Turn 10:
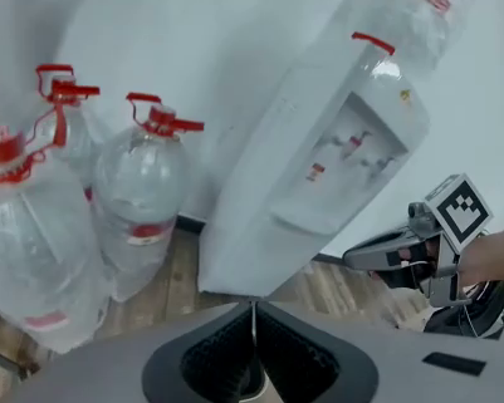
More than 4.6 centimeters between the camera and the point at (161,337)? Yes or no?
yes
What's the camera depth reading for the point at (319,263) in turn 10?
111.6 centimeters
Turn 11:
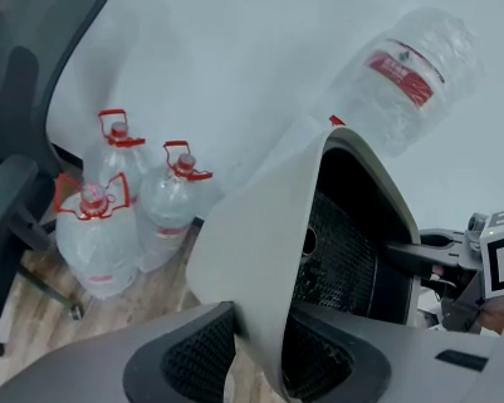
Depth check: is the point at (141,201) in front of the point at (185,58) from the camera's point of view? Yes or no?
no
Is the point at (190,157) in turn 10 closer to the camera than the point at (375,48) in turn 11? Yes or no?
no
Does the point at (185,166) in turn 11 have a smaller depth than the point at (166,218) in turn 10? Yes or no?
no
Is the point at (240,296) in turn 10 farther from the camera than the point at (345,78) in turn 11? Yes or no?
yes
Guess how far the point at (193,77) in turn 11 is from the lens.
58.7 centimeters
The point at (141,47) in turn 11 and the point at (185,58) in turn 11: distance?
17.9 centimeters
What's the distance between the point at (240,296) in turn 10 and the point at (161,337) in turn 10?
71.0 centimeters
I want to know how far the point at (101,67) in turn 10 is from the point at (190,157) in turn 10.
39.6 centimeters
